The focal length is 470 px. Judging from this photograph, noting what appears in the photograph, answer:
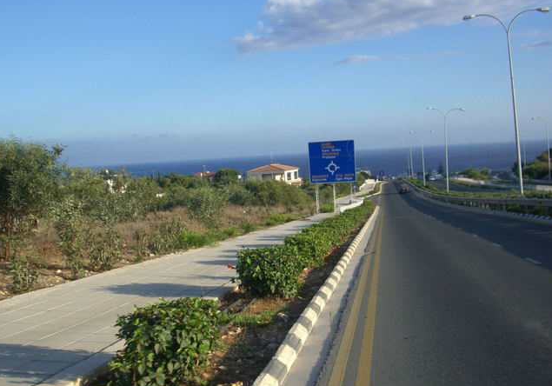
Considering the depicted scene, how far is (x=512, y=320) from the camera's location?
6.45 meters

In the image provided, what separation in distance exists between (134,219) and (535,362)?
55.6 ft

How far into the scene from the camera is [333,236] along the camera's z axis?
14855mm

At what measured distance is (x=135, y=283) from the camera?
9.90m

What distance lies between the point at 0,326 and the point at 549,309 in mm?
7993

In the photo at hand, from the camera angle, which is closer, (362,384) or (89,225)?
(362,384)

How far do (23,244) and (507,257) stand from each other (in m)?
11.5

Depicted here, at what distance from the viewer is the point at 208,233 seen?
17646 millimetres

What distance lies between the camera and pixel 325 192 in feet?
208

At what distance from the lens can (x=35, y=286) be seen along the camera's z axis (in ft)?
31.0

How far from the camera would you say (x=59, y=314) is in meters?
7.54

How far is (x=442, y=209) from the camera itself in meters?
37.4

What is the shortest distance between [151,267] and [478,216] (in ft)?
68.5

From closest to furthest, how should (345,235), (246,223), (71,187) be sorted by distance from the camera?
(71,187) → (345,235) → (246,223)

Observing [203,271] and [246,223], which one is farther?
[246,223]

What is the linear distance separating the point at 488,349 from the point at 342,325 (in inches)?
79.3

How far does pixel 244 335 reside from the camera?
6290mm

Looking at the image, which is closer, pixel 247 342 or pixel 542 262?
pixel 247 342

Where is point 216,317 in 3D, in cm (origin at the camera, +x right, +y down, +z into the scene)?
(-61, 128, 481)

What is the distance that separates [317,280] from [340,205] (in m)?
31.2

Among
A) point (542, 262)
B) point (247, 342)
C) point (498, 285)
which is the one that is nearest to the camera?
point (247, 342)

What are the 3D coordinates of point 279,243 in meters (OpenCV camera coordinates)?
(0.12, 1.81, 16.69)

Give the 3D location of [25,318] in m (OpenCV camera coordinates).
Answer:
(-3.85, 1.93, 7.26)
